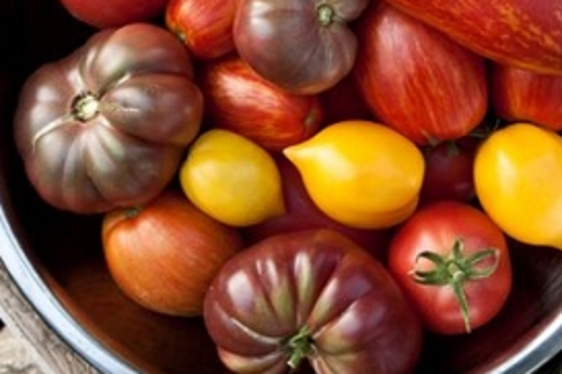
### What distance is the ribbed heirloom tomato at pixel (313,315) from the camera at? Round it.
Looks like 88cm.

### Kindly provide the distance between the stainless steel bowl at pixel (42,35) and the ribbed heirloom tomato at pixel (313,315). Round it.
Estimated: 18cm.

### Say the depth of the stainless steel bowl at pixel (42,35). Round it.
Depth: 95cm.

